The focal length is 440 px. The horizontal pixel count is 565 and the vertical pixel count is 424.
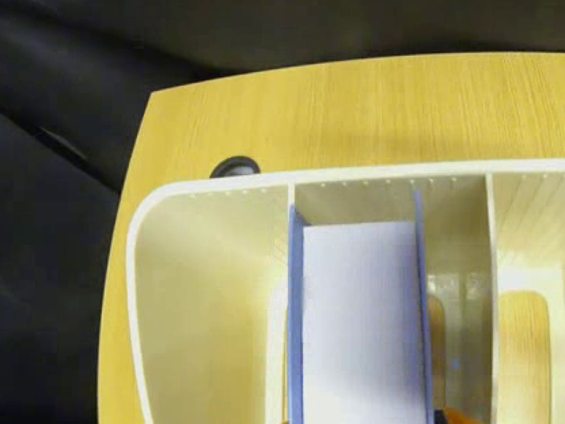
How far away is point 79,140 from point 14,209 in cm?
15.7

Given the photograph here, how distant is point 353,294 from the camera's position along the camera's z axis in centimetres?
12.7

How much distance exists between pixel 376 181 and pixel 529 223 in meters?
0.095

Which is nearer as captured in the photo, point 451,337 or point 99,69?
point 451,337

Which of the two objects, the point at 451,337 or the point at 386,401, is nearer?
the point at 386,401

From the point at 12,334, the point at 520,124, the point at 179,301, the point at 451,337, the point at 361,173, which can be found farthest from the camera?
the point at 12,334

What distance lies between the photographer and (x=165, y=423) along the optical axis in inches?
7.84

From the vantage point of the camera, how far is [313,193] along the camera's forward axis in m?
0.188

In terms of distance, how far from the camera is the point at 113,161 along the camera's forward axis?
683mm

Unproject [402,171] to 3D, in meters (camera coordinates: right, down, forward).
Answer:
(0.047, -0.018, 0.166)

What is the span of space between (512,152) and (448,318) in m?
0.171

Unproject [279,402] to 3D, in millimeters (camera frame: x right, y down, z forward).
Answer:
(-9, 164, 304)

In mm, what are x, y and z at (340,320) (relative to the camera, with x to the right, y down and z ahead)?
(17, 37, 125)

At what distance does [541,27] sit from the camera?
324 millimetres

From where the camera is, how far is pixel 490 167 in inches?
6.06

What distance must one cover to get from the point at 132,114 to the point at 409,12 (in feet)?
1.283

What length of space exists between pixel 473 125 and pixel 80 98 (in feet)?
1.596

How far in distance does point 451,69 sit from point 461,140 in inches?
3.70

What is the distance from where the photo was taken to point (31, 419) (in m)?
0.619

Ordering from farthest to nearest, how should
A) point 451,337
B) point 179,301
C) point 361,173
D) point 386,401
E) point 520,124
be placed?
point 520,124 → point 451,337 → point 179,301 → point 361,173 → point 386,401

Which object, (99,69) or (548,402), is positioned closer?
(548,402)

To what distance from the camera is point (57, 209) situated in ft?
2.121

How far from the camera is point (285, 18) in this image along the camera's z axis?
1.218 ft
